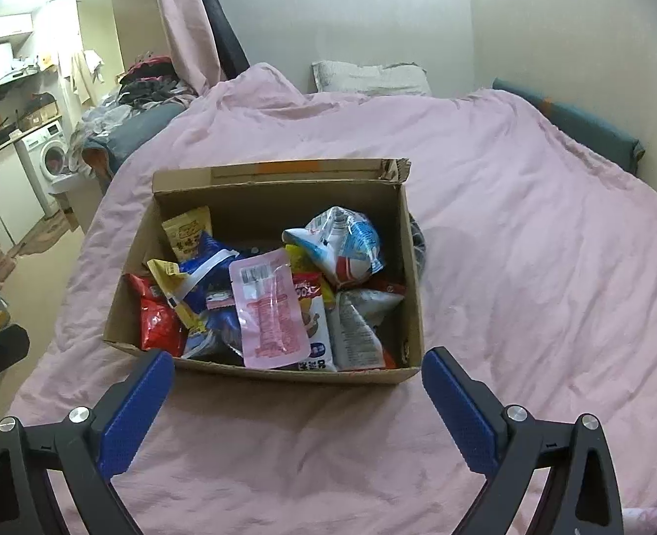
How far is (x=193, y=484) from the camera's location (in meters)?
0.20

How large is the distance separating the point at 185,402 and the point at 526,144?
1022 millimetres

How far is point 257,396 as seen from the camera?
0.891 feet

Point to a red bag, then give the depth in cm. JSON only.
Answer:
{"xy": [157, 321], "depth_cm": 24.3}

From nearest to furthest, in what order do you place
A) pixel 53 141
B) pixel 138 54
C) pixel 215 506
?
pixel 215 506 < pixel 138 54 < pixel 53 141

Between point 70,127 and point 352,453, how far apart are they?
3319 millimetres

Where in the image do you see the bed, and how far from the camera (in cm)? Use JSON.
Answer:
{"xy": [530, 231], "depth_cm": 43.9}

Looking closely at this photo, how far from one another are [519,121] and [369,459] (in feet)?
3.65

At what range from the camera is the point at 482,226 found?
1.463ft

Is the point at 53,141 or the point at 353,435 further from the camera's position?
the point at 53,141

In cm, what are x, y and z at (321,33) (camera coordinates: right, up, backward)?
(-0.3, 127.3, -130.0)

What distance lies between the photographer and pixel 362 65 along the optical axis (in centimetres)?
142.5

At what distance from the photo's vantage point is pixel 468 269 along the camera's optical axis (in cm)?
38.5

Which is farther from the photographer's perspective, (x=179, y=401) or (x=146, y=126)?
(x=146, y=126)

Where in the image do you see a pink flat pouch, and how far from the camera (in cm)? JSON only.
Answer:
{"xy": [268, 313], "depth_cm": 26.6}

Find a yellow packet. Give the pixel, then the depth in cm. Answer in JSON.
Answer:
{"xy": [189, 231], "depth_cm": 32.7}

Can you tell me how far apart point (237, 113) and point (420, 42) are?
125.0 centimetres

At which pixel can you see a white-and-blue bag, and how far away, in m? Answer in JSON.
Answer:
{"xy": [344, 243], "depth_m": 0.267}

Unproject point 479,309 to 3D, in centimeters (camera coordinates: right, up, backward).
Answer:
(18.5, -5.1, -33.6)

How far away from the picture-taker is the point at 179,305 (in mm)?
261

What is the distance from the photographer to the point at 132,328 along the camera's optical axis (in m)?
0.26

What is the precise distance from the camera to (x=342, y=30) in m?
1.29
